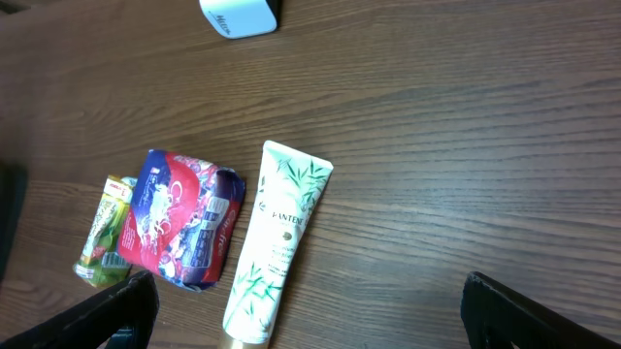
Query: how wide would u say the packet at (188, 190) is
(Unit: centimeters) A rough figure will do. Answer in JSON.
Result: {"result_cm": 11}
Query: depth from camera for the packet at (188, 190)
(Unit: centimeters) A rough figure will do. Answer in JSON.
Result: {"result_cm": 32}
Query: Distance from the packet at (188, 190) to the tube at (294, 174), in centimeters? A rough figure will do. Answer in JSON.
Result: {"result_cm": 11}
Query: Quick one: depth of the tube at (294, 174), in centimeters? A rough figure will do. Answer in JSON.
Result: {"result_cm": 30}
